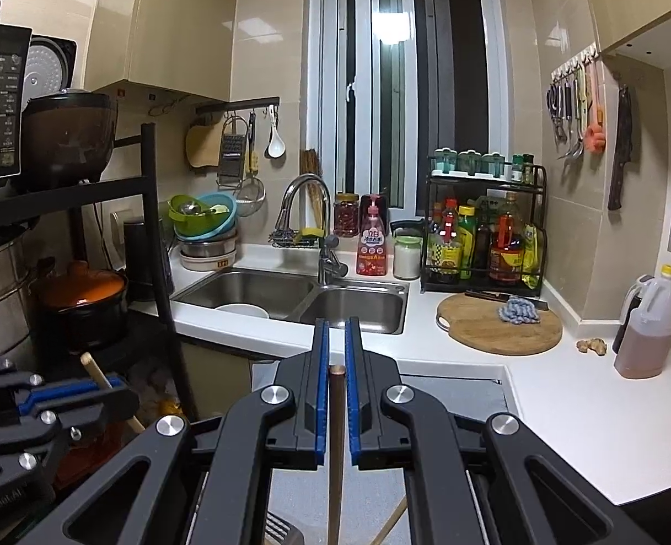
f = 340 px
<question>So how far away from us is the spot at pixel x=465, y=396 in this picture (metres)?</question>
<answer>~0.606m</answer>
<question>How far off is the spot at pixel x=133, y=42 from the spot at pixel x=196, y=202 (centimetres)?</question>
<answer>~66.7cm</answer>
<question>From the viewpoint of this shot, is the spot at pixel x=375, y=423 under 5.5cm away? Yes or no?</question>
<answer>No</answer>
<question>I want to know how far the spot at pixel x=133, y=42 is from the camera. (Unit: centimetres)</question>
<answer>~63.9cm</answer>
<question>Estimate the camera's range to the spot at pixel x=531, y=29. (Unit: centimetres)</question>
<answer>~82.7cm</answer>
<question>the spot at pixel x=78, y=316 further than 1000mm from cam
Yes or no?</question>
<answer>No</answer>
